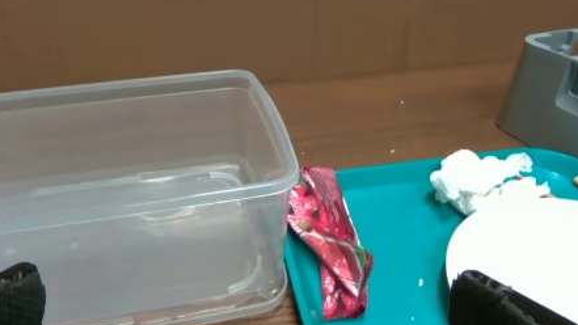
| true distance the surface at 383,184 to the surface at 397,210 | 1.4 inches |
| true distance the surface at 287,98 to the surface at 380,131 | 5.5 inches |
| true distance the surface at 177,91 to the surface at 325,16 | 11.6 inches |
